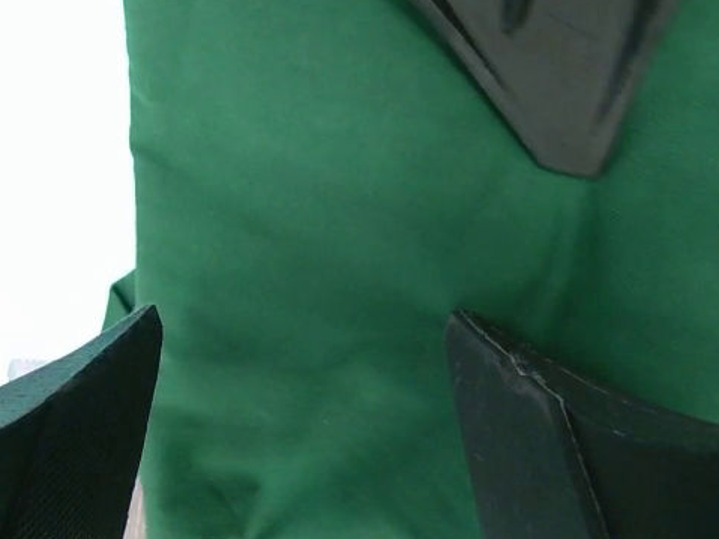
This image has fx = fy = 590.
Operator: Report the point-to-point distance between the surface at x=132, y=252 and the surface at x=565, y=167. Measure in cm. Tell me briefly.
Robot: Around 17.4 centimetres.
Operator: How far back from the lens is the surface at x=308, y=89 (cm)? Tell me briefly.
Robot: Roughly 13.8 centimetres from the viewpoint.
Operator: If you measured from the camera, would the surface at x=464, y=41 or the surface at x=132, y=252 be closer? Tell me briefly.
Robot: The surface at x=464, y=41.
Operator: The surface at x=297, y=490 nearer to the lens than the surface at x=565, y=167? Reply YES or NO.
Robot: NO
